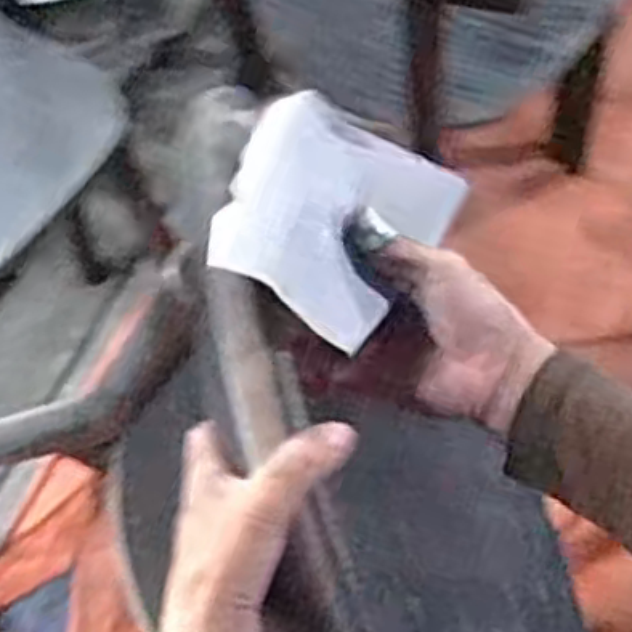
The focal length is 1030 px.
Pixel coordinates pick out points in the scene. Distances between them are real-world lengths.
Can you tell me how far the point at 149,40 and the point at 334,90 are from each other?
2.297 ft

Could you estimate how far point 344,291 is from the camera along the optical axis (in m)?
0.494

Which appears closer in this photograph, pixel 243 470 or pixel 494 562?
pixel 243 470

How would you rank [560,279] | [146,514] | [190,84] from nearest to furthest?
1. [146,514]
2. [560,279]
3. [190,84]

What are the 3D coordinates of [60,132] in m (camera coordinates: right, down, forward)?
(-0.277, -0.199, 1.108)

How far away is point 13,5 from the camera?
1.237m

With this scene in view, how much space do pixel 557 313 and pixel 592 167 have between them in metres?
0.278

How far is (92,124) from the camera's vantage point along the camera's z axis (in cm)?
110.6

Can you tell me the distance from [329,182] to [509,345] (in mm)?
118

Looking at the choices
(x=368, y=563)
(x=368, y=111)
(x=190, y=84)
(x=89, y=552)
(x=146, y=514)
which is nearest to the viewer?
(x=146, y=514)

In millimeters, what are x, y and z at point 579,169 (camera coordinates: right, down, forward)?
(423, -236, 1689)

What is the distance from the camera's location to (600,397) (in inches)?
19.37

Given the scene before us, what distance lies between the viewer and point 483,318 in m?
0.493

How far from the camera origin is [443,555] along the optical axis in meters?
0.878

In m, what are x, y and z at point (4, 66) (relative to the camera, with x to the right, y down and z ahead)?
(-0.344, -0.275, 1.127)

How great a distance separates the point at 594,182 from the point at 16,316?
3.038ft

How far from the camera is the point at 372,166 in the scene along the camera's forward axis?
535 millimetres

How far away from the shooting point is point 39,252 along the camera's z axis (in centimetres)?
153.5

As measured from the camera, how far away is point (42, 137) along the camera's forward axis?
110.7 cm

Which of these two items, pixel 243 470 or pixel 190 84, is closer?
pixel 243 470

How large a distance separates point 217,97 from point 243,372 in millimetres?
142

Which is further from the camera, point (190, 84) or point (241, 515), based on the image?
point (190, 84)

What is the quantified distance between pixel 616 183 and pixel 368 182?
122.4 cm
